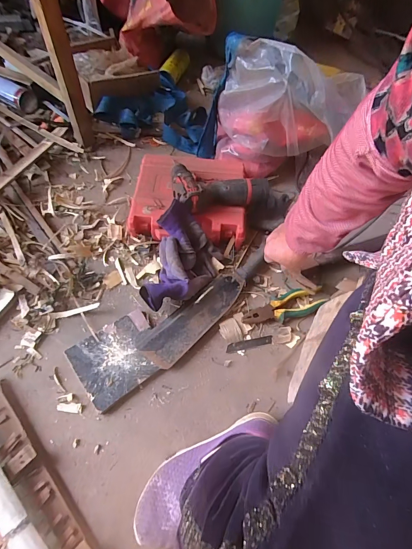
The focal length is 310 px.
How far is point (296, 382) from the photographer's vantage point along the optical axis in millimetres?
546

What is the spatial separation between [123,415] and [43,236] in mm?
429

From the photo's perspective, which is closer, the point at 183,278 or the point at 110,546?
the point at 110,546

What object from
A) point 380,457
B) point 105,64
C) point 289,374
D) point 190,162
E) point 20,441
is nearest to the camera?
point 380,457

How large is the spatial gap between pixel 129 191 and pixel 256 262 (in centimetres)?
38.6

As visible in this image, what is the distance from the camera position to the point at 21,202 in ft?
2.400

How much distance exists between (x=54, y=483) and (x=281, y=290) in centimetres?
52.3

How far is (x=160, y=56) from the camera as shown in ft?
4.040

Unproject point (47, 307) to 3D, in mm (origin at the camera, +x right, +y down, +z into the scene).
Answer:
(-312, 64, 602)

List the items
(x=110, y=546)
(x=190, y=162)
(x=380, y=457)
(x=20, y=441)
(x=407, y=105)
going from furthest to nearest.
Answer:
(x=190, y=162)
(x=20, y=441)
(x=110, y=546)
(x=407, y=105)
(x=380, y=457)

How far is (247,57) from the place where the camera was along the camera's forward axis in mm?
623

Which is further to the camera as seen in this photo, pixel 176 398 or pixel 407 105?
pixel 176 398

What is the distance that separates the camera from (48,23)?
655 mm

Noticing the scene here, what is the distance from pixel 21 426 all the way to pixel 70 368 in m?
0.111

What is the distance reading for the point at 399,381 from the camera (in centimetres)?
17.1

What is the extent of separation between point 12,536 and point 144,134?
0.928 m

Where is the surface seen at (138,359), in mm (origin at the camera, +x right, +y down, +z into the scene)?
(-123, 154, 560)

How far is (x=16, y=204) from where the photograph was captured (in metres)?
0.721

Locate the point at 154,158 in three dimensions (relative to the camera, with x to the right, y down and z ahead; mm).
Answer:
(-129, -286, 768)

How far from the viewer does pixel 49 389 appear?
0.536 m

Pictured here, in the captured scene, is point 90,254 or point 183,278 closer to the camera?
point 183,278

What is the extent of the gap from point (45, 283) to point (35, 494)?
0.360 metres

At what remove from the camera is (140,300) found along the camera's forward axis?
24.74 inches
